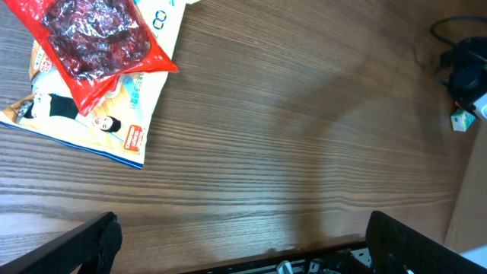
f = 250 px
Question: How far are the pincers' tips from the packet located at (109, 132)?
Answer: Roughly 0.211 m

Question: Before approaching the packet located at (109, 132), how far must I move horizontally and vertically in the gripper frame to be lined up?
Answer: 0.136 m left and 0.034 m down

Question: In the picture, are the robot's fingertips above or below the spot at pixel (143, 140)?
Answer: Below

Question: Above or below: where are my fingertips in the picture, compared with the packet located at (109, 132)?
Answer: Below

